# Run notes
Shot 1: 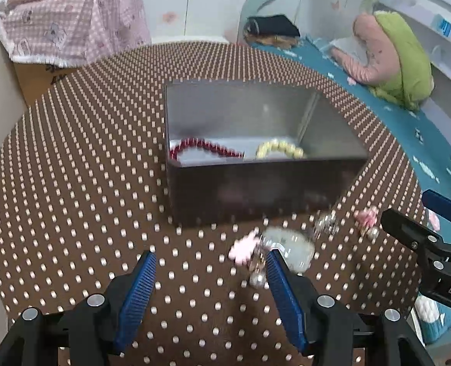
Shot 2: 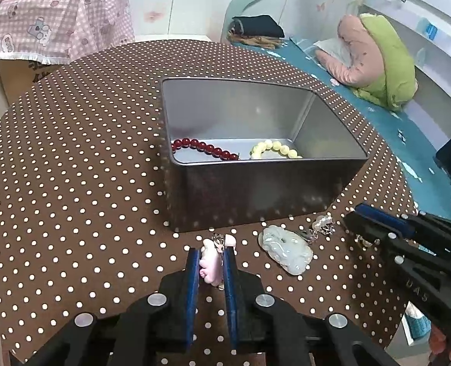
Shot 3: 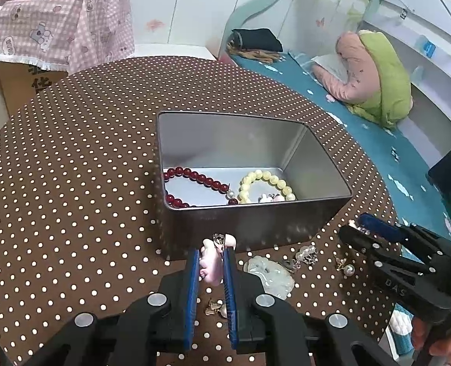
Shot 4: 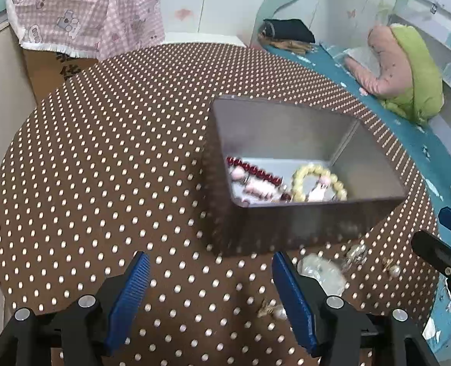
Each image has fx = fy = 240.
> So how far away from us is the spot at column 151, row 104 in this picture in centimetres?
26.1 centimeters
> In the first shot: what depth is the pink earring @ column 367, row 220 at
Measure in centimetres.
18.9 centimeters
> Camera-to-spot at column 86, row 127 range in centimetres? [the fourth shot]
22.5 centimeters
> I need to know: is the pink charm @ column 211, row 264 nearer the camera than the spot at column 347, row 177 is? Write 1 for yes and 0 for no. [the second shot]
1
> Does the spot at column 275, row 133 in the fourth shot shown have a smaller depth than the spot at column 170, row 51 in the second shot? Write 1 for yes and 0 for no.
1
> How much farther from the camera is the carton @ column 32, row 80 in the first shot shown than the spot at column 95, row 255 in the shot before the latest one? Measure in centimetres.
56.2 centimeters
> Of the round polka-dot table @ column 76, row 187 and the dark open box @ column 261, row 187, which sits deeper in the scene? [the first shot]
The round polka-dot table
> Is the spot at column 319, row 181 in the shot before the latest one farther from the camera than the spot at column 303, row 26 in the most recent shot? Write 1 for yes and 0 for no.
0
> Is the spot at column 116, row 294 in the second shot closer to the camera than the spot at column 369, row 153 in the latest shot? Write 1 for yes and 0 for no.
1
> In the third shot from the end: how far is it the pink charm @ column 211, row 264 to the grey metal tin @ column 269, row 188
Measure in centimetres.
5.9 centimeters
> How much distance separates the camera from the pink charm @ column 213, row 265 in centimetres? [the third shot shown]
13.3 centimeters
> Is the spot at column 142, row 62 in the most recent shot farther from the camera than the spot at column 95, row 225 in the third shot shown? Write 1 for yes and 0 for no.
1
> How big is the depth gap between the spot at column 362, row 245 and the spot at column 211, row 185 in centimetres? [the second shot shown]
6.0 centimeters
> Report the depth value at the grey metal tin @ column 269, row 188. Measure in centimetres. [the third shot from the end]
14.9 centimeters
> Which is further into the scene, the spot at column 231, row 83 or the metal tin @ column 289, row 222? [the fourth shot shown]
The spot at column 231, row 83
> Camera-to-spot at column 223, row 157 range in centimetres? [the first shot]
22.3 centimeters
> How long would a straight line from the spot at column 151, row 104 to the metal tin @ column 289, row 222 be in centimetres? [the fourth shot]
21.2 centimeters
